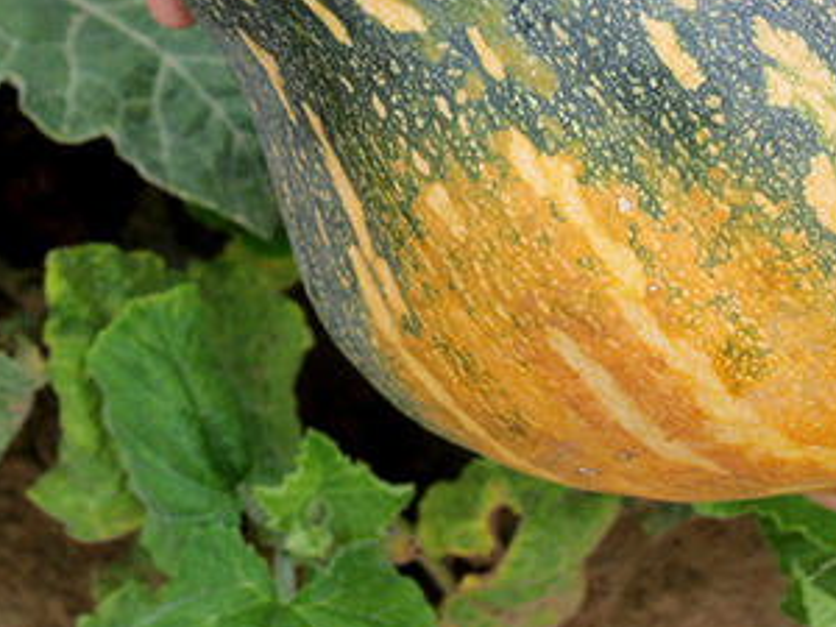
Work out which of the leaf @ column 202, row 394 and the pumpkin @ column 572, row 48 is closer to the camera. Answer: the pumpkin
